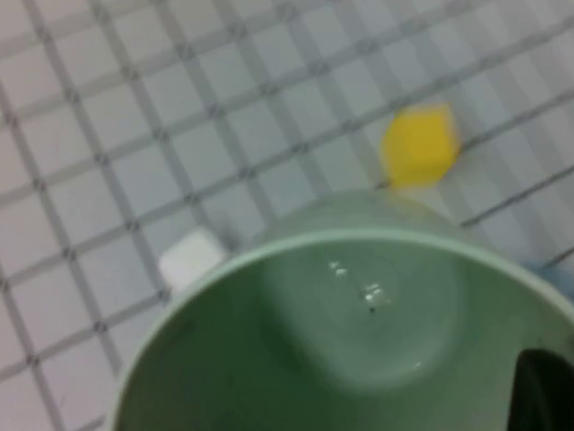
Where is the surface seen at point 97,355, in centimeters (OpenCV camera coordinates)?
(-11.2, 8.3, 39.8)

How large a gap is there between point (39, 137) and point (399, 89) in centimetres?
25.3

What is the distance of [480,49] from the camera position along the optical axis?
0.511 meters

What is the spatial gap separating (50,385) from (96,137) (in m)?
0.161

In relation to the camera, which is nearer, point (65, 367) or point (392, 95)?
point (65, 367)

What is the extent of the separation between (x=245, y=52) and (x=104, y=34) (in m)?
0.099

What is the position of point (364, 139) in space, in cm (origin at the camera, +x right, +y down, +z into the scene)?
(5.5, -5.4, 47.2)

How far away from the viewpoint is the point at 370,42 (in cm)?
50.1

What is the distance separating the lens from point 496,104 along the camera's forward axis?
0.496 metres

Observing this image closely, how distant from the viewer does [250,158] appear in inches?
17.94

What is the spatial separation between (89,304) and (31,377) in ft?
0.169

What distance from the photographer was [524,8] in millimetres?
529

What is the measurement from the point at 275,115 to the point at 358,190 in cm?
7.9

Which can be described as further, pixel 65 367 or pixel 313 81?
pixel 313 81

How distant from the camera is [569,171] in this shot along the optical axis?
48.6cm

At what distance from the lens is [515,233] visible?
46.2 centimetres

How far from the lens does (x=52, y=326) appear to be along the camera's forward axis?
1.315ft

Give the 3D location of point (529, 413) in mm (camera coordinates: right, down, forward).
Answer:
(37, 30, 102)

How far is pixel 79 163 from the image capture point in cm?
43.9

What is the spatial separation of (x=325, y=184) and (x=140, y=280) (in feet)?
0.455

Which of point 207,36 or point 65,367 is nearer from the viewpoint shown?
point 65,367
